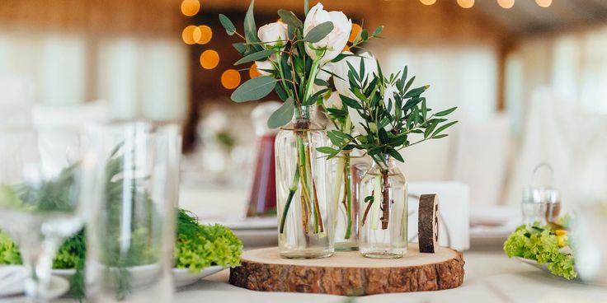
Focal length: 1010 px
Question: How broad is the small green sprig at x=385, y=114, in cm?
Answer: About 14.7 centimeters

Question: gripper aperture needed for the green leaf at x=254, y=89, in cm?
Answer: About 2.5 centimeters

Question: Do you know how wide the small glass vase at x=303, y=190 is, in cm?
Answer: About 6.2 centimeters

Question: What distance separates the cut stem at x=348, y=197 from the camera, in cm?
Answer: About 126.0 centimeters

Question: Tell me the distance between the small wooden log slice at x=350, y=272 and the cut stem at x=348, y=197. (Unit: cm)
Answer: About 17.7 centimeters

